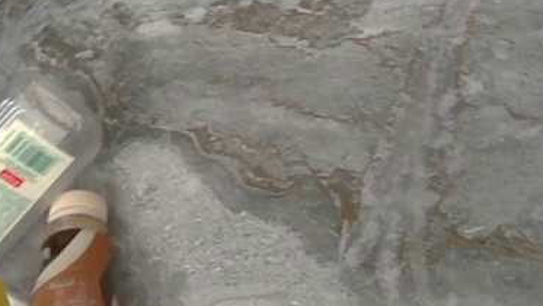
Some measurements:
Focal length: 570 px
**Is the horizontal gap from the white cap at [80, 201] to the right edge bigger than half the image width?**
Yes

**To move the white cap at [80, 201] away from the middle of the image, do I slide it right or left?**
Left

